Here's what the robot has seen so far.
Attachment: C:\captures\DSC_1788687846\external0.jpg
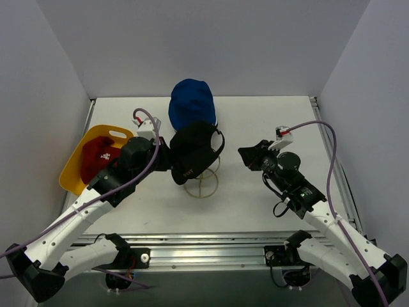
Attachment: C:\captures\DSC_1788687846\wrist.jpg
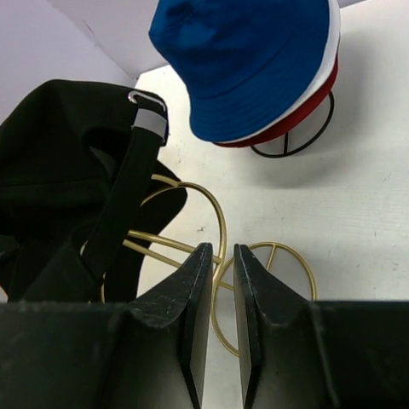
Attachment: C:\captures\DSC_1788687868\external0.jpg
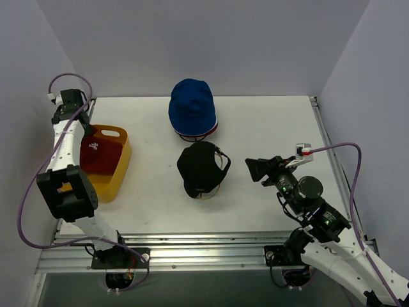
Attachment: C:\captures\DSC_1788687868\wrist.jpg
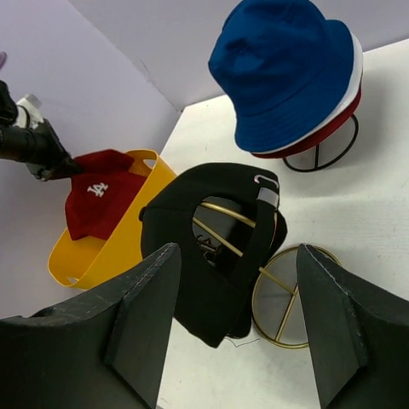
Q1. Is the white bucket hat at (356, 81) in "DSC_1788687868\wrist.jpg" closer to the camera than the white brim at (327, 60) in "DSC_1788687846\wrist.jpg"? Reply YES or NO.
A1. NO.

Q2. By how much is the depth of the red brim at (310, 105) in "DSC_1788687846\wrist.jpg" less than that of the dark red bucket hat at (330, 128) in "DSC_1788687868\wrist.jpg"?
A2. 3.0 in.

